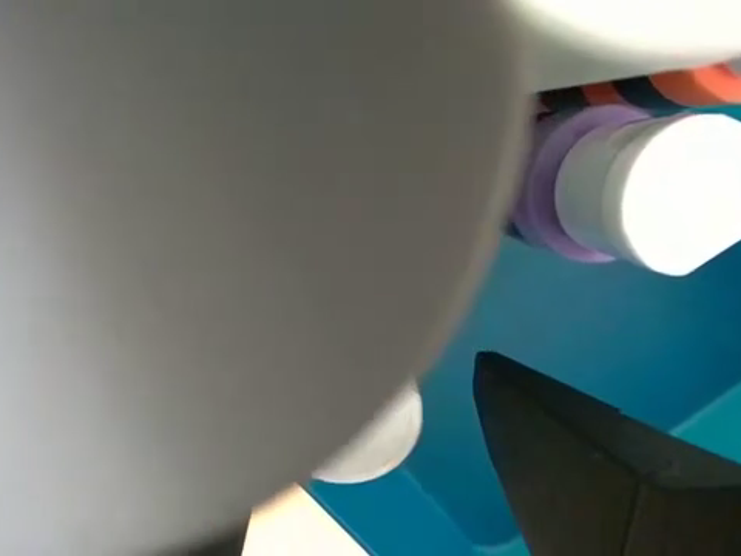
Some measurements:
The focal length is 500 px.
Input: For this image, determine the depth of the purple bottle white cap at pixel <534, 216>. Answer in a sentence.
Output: The camera depth at the purple bottle white cap at pixel <534, 216> is 0.105 m.
